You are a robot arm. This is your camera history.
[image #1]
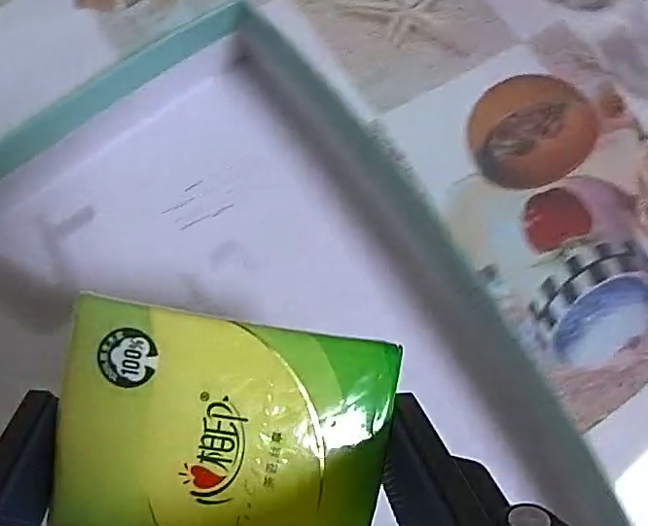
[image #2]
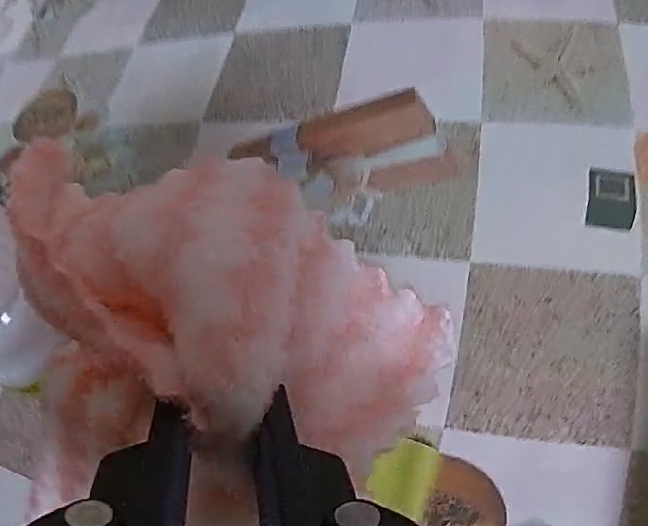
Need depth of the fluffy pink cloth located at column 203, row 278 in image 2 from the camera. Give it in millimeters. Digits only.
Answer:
114
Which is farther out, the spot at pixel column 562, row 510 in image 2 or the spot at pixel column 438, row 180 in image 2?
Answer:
spot at pixel column 438, row 180 in image 2
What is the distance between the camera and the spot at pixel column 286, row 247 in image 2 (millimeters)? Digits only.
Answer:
125
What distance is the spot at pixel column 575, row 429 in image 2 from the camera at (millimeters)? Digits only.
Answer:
184
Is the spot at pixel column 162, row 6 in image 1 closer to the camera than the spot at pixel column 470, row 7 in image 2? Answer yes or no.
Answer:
yes
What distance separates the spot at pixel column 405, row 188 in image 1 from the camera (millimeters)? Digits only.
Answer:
161
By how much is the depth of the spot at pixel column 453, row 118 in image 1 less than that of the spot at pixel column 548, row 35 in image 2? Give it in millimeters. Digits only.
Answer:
52
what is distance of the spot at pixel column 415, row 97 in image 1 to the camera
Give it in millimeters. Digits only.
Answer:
199
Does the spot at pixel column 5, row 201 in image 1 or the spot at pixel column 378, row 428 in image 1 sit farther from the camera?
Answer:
spot at pixel column 5, row 201 in image 1
